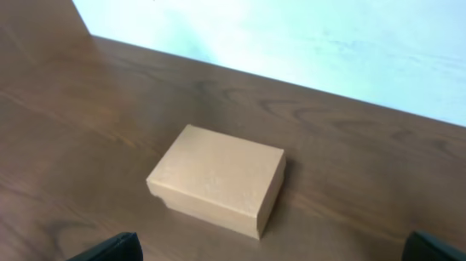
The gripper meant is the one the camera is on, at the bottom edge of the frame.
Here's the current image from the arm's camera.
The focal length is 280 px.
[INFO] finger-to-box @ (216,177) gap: 36.9cm
